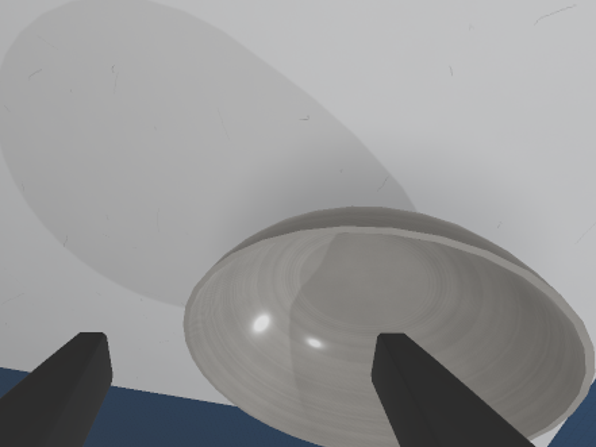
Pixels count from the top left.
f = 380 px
**How far is it from the bowl near (354, 288) over to point (291, 133), in centimetres?**
11.2 centimetres

**Estimate the depth separation of point (45, 226) relative to point (291, 133). (Unit: centimetres)**
7.1 centimetres

**Which has more distance from the camera: point (427, 209) or the bowl near (354, 288)?**
The bowl near (354, 288)

